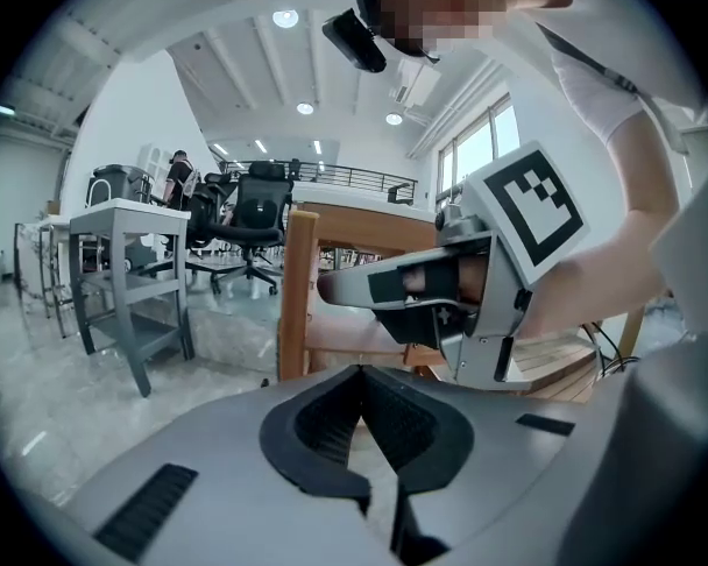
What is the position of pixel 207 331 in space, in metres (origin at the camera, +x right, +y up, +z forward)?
(-0.842, -0.279, 0.828)

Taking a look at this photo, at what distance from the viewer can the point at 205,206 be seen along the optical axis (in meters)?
1.038

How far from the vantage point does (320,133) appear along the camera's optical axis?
5.479 metres

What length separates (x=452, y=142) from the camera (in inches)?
172.33

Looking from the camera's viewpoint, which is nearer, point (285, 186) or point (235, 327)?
point (235, 327)

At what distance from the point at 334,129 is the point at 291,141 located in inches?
78.24

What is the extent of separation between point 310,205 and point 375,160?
287.66 inches

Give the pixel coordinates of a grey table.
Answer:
(133,235)

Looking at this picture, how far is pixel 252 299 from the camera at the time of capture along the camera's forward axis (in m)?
1.069

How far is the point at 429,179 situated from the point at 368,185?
2.249 metres

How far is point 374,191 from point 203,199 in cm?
628.9

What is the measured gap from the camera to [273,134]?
5344 mm

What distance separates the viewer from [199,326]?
829mm

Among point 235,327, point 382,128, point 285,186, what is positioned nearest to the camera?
point 235,327

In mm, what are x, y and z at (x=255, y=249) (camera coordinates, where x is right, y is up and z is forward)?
(-770, 259, 1263)

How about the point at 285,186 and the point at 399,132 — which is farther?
the point at 399,132

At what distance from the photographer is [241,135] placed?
204.60 inches

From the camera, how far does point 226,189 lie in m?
1.413
